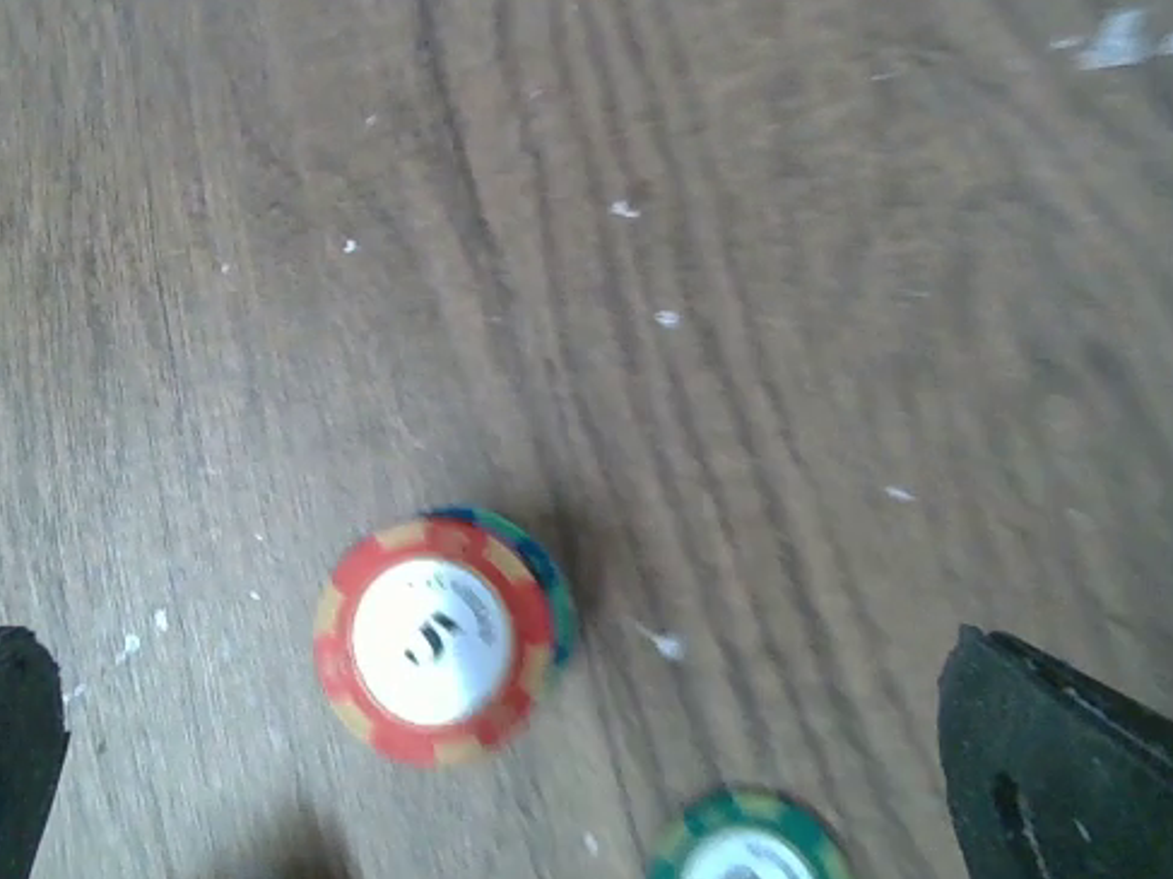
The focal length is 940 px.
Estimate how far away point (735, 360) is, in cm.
20.2
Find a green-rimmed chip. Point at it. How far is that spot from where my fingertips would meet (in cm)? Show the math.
Where the fingertips would meet: at (502, 688), depth ≈ 9.5 cm
Green-rimmed chip: at (745, 860), depth ≈ 18.3 cm
Ahead = object depth - fingertip depth = 18.3 - 9.5 = 8.8 cm
Right of the fingertips ≈ 4.9 cm
Down from the fingertips ≈ 6.6 cm
Total distance = √(ahead² + right² + down²) = √(8.8² + 4.9² + 6.6²) = 12.0 cm
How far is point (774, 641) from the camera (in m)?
0.192
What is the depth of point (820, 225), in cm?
20.5
